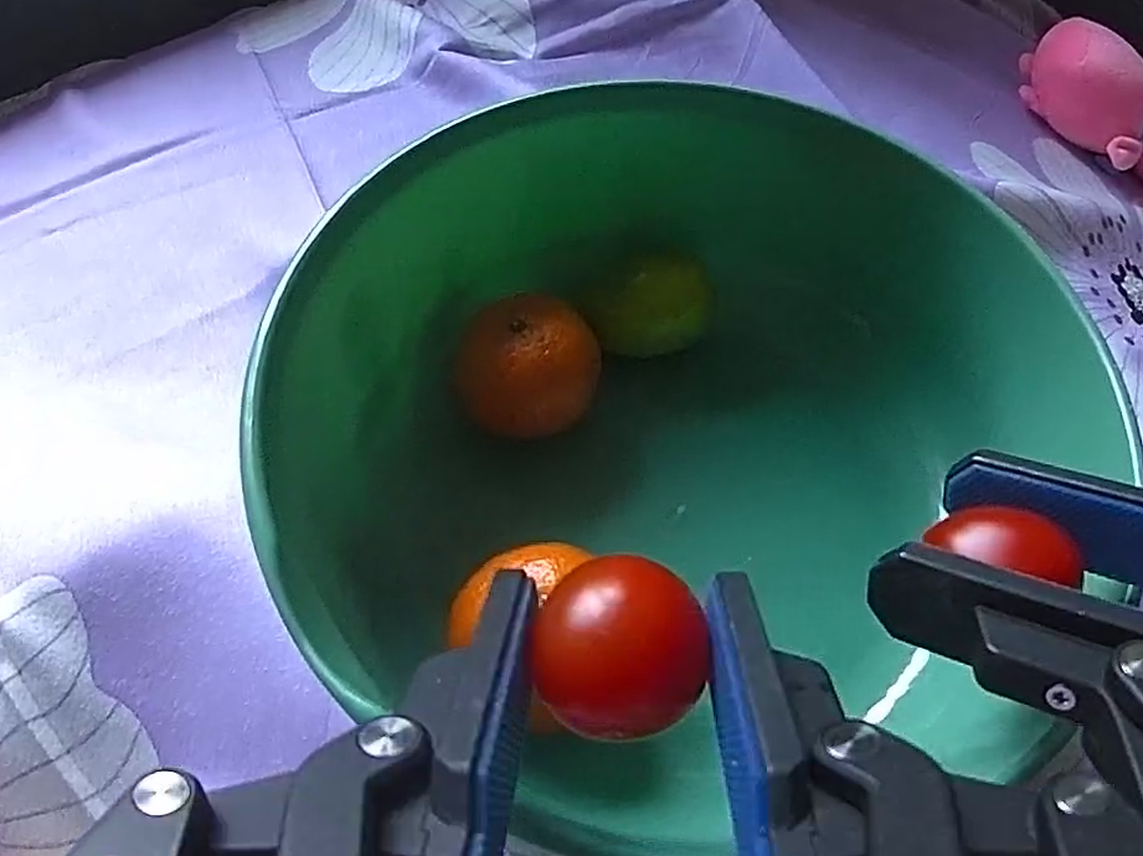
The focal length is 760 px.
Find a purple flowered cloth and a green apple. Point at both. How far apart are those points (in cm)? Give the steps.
Purple flowered cloth: at (39, 441), depth ≈ 18.8 cm
Green apple: at (652, 307), depth ≈ 22.7 cm
Offset in the image plane ≈ 19.9 cm
Depth offset = 22.7 - 18.8 = 3.9 cm
Distance = sqrt(offset in the image plane^2 + depth offset^2) = sqrt(19.9^2 + 3.9^2) = 20.3 cm
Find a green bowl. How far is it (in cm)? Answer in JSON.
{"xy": [892, 329], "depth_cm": 22.9}
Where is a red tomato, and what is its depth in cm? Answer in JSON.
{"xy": [624, 637], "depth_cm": 10.2}
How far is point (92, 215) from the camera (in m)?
0.26
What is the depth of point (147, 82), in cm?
31.4
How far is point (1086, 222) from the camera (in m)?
0.34
